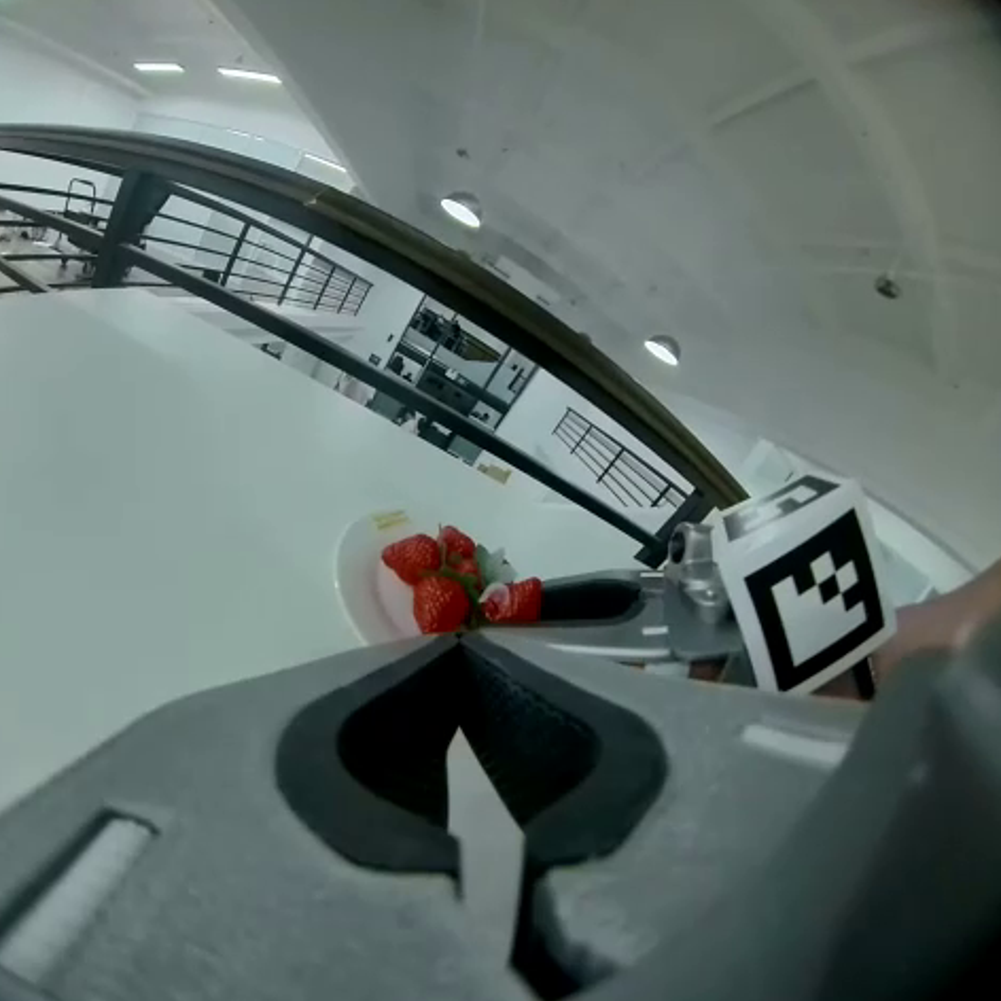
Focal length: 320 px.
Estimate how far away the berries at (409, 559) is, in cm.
20.1
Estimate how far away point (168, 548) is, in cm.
13.0
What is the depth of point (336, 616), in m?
0.16
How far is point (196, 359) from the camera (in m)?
0.28
